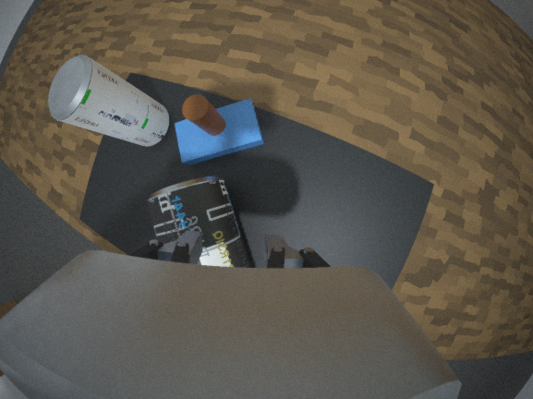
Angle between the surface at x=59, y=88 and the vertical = 90 deg
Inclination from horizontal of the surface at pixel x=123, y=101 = 90 deg
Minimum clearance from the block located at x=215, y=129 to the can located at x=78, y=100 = 16 millimetres
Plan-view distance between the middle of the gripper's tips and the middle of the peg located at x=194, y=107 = 100 millimetres
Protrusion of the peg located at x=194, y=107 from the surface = 53 millimetres
